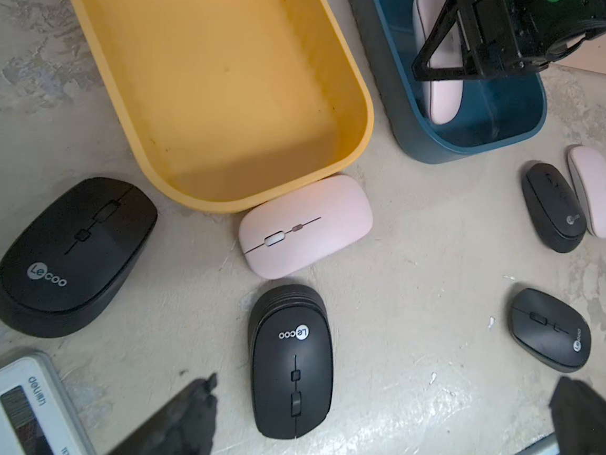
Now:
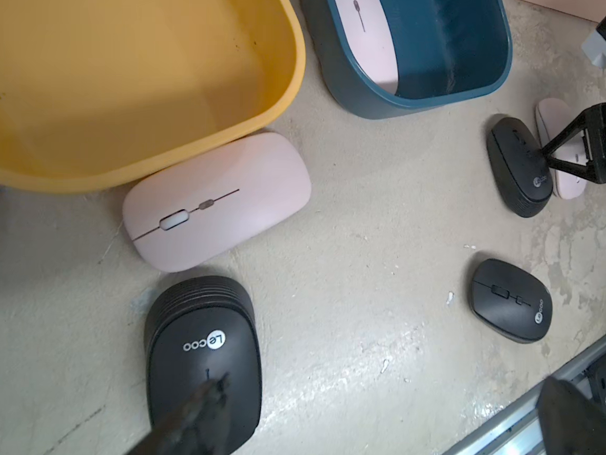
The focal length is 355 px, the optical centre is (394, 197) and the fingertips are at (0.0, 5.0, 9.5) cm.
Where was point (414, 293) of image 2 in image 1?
[458, 315]
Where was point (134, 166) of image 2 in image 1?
[249, 198]
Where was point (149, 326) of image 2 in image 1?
[252, 320]
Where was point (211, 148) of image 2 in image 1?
[302, 186]
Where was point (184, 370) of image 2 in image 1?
[278, 355]
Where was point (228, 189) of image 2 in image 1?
[313, 216]
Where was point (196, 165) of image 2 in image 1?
[290, 198]
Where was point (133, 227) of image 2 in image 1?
[245, 243]
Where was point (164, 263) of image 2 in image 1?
[264, 271]
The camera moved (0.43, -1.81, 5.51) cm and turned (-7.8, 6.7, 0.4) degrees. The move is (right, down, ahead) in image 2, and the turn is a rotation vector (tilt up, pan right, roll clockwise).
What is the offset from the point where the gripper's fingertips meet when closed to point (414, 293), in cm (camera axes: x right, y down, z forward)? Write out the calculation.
In image 1: (458, 315)
Lens distortion: small, but non-square pixels can throw off triangulation
Depth ≈ 29.6 cm
Right of the camera ≈ 1.7 cm
Down from the camera ≈ 7.5 cm
Offset = (right, down, depth) - fingertips = (1.7, 7.5, 29.6) - (0.0, 5.0, 9.5) = (1.7, 2.5, 20.1) cm
If I closed now, would that point be between the fingertips? no
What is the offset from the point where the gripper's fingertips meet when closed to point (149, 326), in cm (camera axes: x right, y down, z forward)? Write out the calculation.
In image 1: (252, 320)
Lens distortion: small
With the camera's turn undone = (252, 320) rotated by (7.8, -6.7, -0.4) degrees = (209, 274)
Shift in x = 209 - 149 = 60 px
Pixels from centre = 209 - 394 = -185 px
Depth = (focal length × move right - pixels from centre × move ahead) / shift = (355 × 0.43 - (-185) × 5.51) / 60 = (152.65 - (-1019.35)) / 60 = 1172 / 60 = 19.5 cm
Right of the camera ≈ -13.5 cm
Down from the camera ≈ 6.7 cm
Offset = (right, down, depth) - fingertips = (-13.5, 6.7, 19.5) - (0.0, 5.0, 9.5) = (-13.5, 1.7, 10.0) cm
If I closed now, would that point be between the fingertips? no
